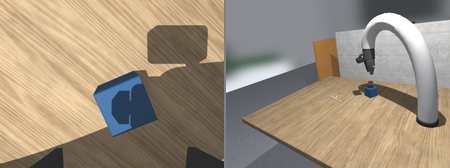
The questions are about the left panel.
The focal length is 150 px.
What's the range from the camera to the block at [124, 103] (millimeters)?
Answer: Approximately 188 mm.
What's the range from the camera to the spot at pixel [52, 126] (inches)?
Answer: I'd say 10.2 in.
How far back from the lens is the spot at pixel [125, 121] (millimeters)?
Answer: Maybe 191 mm.
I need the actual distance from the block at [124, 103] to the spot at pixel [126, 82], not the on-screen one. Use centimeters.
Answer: Close to 2.7 cm.
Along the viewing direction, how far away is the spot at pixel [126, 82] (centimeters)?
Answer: 18.3 cm or so.
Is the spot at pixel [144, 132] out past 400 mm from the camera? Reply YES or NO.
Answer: NO
